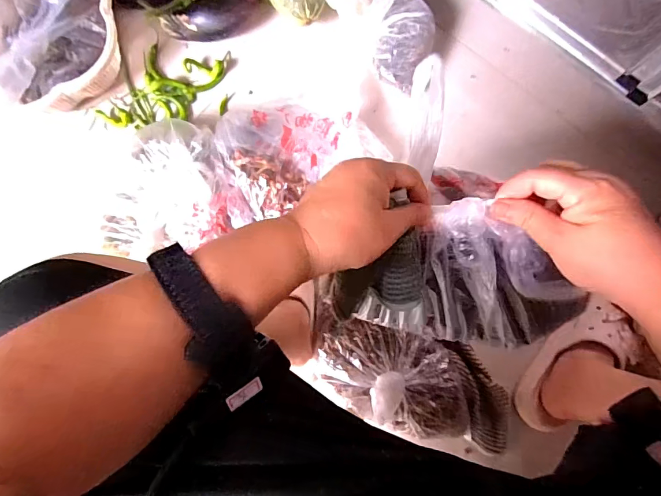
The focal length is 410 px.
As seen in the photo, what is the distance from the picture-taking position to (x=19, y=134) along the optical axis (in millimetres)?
711

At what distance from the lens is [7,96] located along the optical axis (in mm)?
649

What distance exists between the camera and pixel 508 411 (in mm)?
621

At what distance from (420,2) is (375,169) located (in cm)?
50.1

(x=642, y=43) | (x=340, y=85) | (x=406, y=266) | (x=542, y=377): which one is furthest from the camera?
(x=340, y=85)

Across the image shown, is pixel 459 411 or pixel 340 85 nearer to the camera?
pixel 459 411

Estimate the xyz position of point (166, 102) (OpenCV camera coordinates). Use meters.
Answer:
(-0.282, -0.250, 0.701)

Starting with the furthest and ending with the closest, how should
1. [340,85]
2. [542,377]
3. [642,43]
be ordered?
[340,85], [542,377], [642,43]

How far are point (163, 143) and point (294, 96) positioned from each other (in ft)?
0.76

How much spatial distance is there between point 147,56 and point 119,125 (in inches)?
5.07

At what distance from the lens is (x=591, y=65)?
565mm

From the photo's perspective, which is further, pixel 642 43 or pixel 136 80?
pixel 136 80

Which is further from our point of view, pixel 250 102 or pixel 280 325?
pixel 250 102

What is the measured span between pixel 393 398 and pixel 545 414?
0.760 feet

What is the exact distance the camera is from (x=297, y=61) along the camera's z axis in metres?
0.69

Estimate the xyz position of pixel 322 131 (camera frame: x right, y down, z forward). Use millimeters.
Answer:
(-12, -181, 637)

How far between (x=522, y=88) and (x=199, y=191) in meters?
0.56

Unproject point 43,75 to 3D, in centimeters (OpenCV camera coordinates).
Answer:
(-46.0, -27.6, 65.5)

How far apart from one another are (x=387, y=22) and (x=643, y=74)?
35.7cm

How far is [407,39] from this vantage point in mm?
634

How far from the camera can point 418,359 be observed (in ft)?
1.96

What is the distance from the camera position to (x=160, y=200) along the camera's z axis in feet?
1.97

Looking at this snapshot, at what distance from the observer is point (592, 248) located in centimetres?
24.8
